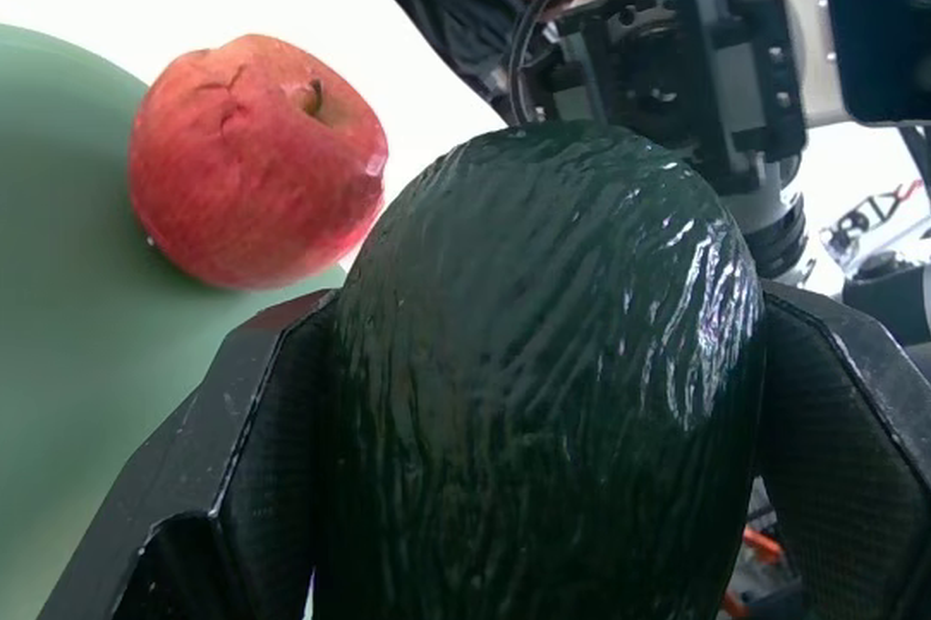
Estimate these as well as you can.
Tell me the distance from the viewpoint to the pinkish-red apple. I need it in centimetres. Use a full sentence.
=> From where the picture was taken, the pinkish-red apple is about 18.0 centimetres away.
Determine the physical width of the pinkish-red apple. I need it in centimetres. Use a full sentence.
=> Edge to edge, the pinkish-red apple spans 7.2 centimetres.
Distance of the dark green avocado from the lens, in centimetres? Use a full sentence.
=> The distance between the camera and the dark green avocado comes out to 6.6 centimetres.
